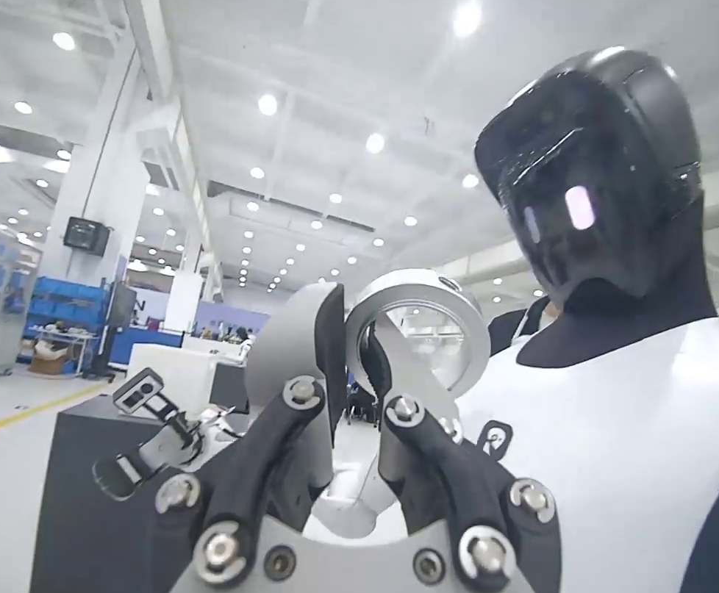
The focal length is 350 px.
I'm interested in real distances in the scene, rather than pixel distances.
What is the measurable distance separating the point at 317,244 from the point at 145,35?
4906 mm

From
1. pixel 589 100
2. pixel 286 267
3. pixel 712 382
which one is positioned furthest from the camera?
pixel 286 267

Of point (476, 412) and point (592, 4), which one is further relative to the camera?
point (592, 4)

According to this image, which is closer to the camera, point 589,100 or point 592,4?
point 589,100

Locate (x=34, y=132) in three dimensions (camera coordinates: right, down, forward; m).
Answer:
(-5.181, -2.638, 5.327)

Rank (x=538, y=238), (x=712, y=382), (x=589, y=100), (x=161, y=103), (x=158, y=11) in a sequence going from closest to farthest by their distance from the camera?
(x=712, y=382), (x=589, y=100), (x=538, y=238), (x=158, y=11), (x=161, y=103)

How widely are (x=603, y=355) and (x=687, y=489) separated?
11.3 cm

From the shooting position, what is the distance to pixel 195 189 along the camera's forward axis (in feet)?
22.42

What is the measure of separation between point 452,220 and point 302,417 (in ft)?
24.06

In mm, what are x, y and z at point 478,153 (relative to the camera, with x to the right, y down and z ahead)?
(122, -147, 370)

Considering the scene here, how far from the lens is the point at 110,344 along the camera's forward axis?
18.783 ft

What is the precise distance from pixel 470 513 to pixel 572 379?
0.25 m

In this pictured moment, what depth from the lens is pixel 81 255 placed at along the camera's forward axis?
504.9 cm

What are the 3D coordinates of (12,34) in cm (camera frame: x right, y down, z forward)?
(-445.6, -340.5, 414.7)

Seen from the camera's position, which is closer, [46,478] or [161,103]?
[46,478]

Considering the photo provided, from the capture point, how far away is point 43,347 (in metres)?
4.98

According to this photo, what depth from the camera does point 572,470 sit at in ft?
0.72

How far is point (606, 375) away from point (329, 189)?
6914mm

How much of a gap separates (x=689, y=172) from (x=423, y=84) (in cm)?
501.1

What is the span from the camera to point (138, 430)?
1.04m

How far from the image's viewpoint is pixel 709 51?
11.420ft

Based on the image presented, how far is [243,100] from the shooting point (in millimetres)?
5200

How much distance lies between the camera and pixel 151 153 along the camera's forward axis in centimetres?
569.9
